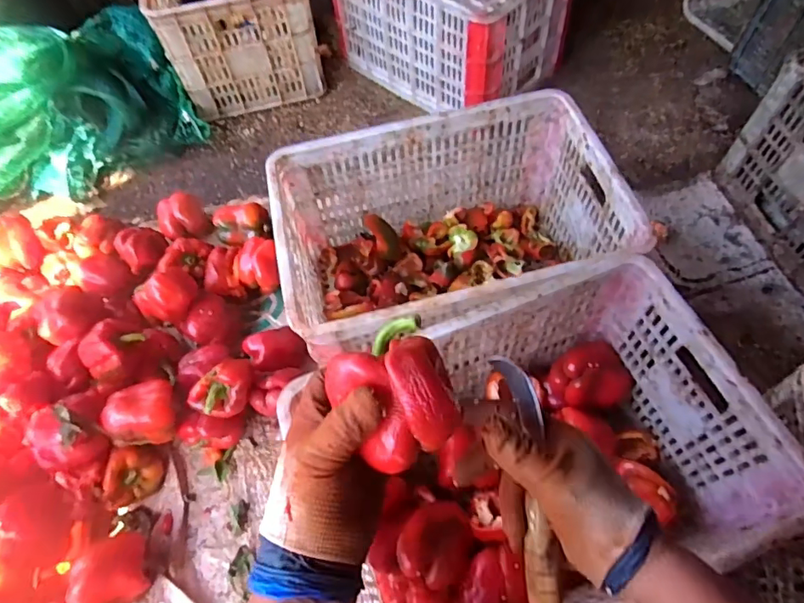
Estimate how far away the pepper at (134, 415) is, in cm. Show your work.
Edges: (100, 414), (176, 414)
Real size ≈ 12.1 cm
Size in pixels = 176 − 100 = 76 px
Focal length ≈ 510 px
Distance = focal length × real size ÷ size in pixels = 510 × 12.1 ÷ 76 = 81.2 cm
